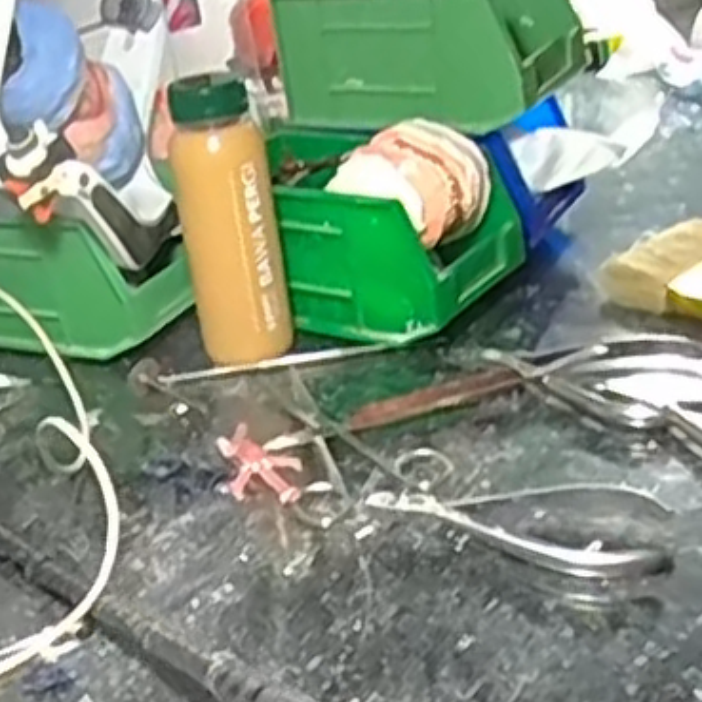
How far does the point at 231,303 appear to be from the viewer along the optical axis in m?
0.612

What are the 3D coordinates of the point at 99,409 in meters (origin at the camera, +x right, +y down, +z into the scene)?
(-0.133, 0.031, 0.603)

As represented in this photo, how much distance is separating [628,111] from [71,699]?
2.759 ft

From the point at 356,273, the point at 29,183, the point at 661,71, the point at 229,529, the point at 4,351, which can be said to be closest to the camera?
the point at 229,529

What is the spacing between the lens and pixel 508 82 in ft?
2.106

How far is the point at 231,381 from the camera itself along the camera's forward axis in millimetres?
609

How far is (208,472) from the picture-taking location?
530 mm

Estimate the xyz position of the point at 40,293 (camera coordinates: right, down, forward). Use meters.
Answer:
(-0.179, -0.033, 0.655)

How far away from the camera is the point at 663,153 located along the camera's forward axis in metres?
0.878

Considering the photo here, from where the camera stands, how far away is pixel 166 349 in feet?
2.186

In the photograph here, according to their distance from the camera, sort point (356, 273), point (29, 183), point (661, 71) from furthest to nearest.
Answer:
1. point (661, 71)
2. point (356, 273)
3. point (29, 183)

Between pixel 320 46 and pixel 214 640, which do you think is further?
pixel 320 46

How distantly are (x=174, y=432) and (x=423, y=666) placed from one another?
21.6 centimetres

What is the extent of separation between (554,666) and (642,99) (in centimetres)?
77.9

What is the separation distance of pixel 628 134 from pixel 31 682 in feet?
2.703

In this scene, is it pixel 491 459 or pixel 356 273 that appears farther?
pixel 356 273

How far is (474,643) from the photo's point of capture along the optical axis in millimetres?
410

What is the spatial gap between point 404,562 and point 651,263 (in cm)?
26.8

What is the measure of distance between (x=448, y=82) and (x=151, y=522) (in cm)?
31.8

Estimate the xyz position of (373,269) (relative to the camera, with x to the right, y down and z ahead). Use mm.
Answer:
(12, -44, 612)

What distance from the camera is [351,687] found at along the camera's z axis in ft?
1.305

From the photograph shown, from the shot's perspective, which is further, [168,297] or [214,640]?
[168,297]

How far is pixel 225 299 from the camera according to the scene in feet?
2.009
